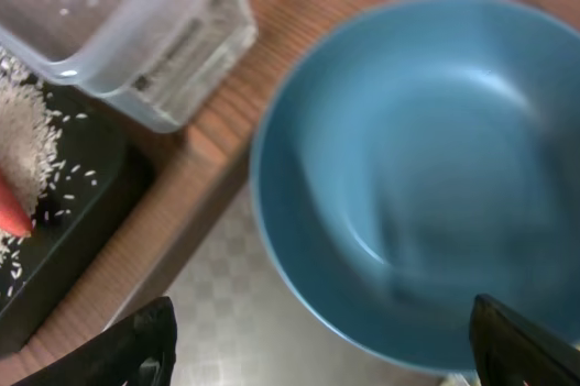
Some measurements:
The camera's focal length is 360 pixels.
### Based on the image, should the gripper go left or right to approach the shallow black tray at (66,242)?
left

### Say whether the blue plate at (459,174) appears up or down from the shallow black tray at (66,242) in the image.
up

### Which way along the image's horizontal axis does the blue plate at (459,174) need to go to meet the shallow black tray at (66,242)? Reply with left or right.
left

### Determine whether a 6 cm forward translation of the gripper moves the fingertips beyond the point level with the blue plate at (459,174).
no

